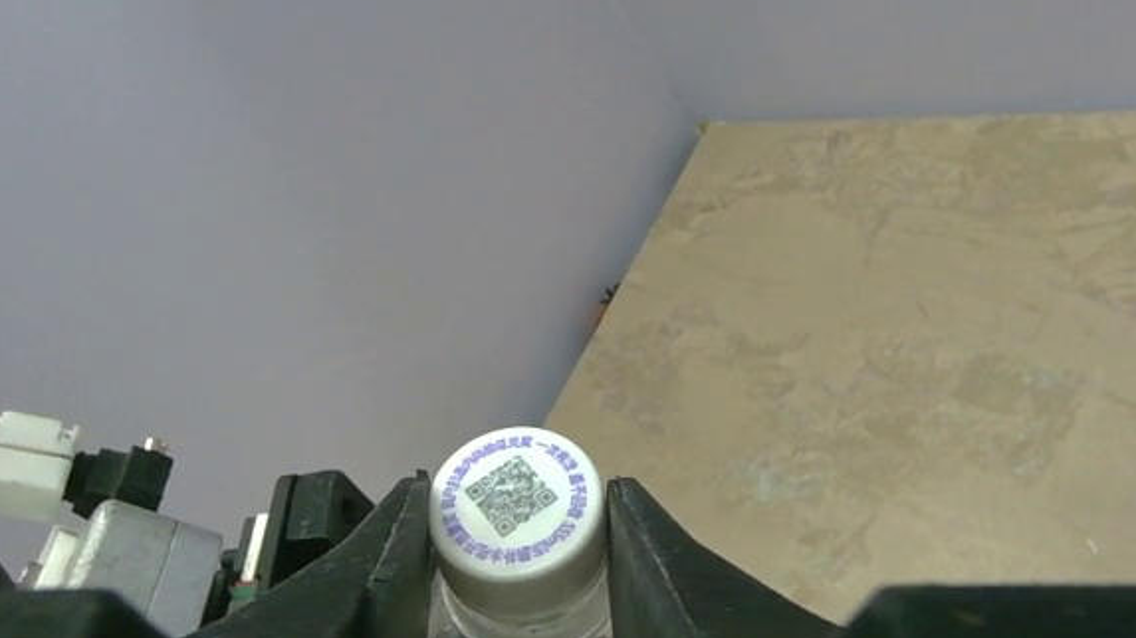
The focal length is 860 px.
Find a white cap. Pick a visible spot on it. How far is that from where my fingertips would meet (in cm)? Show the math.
Where the fingertips would meet: pixel (520, 507), depth ≈ 14.6 cm
White cap: pixel (516, 484), depth ≈ 12.8 cm
Forward = object depth - fingertip depth = 12.8 - 14.6 = -1.8 cm
Right of the fingertips ≈ 0.0 cm
Down from the fingertips ≈ -0.8 cm
Distance = √(forward² + right² + down²) = √((-1.8)² + 0.0² + (-0.8)²) = 2.0 cm
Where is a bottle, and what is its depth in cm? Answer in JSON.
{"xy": [492, 613], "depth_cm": 12.2}
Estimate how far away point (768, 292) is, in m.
0.706
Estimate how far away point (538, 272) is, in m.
0.775
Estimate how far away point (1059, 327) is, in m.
0.550
